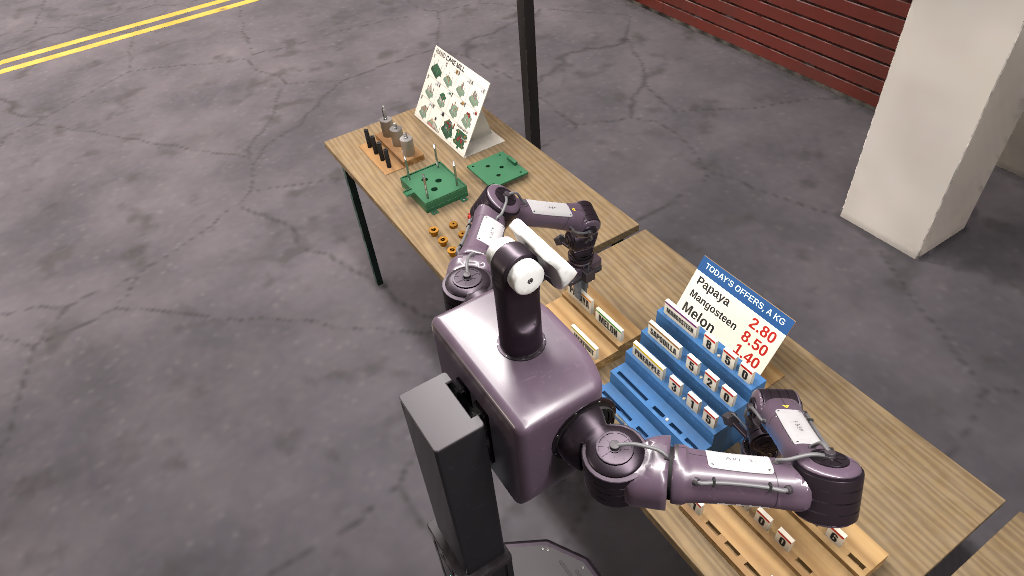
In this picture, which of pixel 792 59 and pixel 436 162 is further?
pixel 792 59

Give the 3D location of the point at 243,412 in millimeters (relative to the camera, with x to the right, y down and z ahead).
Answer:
(-1119, 519, 2835)

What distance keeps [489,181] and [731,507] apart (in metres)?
1.424

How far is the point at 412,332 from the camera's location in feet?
10.146

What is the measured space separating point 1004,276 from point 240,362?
3.464 meters

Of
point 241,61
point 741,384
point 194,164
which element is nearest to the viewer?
point 741,384

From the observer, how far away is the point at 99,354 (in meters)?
3.133

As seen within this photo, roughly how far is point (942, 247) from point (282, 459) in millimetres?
3128

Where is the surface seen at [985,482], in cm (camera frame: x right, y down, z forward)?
(166.0, 68.2, 238.4)

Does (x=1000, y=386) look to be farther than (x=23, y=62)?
No

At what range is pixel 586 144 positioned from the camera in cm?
409.7

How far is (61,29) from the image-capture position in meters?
6.010

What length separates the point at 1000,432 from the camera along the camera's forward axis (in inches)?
99.18

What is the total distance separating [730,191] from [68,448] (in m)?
3.330

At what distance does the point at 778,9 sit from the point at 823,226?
1748 millimetres

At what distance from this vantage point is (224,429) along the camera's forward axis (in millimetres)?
2780

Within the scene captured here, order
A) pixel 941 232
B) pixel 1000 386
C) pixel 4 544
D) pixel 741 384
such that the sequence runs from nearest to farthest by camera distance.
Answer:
pixel 741 384 < pixel 4 544 < pixel 1000 386 < pixel 941 232

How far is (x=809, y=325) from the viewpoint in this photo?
9.694 ft

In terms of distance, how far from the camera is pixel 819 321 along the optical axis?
2.967 meters

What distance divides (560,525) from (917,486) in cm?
118.7

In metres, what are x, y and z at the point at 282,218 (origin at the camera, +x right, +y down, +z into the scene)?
(-1.276, -0.386, 3.782)

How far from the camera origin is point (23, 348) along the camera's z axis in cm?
319.7
